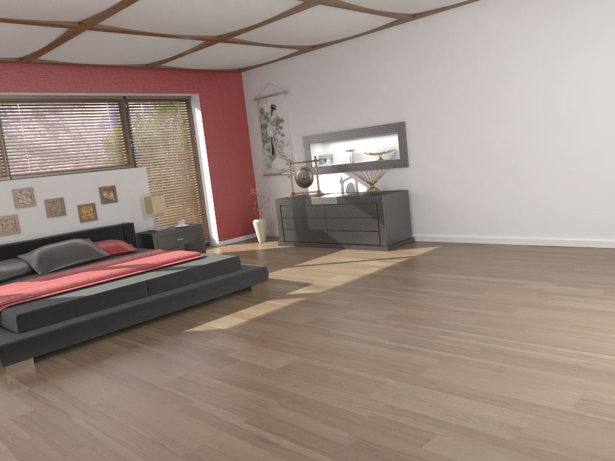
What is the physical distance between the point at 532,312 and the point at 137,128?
534 cm

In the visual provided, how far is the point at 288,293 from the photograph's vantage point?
4.44 meters

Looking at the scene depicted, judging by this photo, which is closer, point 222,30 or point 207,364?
point 207,364

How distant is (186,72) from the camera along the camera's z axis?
706cm

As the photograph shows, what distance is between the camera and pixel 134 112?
22.1 ft

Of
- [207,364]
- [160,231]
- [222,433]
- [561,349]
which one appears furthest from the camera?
[160,231]

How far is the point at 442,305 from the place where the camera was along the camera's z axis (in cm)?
363

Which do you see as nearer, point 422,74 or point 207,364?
point 207,364

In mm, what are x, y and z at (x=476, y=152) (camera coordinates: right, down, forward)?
(1736, -805, 5468)

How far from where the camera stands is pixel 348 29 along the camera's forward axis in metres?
5.44

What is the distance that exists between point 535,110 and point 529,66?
1.32 feet

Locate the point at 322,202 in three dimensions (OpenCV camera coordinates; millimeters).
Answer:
(181, -330, 6301)

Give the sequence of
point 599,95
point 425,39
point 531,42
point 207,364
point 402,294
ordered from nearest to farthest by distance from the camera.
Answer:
point 207,364 → point 402,294 → point 599,95 → point 531,42 → point 425,39

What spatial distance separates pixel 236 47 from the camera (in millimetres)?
5797

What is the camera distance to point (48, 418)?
2566 millimetres

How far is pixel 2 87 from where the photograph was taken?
549cm

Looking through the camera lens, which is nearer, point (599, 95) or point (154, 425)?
point (154, 425)

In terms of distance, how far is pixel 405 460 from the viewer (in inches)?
74.5

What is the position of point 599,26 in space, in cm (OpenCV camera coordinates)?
(247, -173, 452)

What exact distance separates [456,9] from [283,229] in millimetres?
3239

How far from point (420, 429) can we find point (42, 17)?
3.94 metres

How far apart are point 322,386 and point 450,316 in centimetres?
119

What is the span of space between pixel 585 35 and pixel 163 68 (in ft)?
15.1
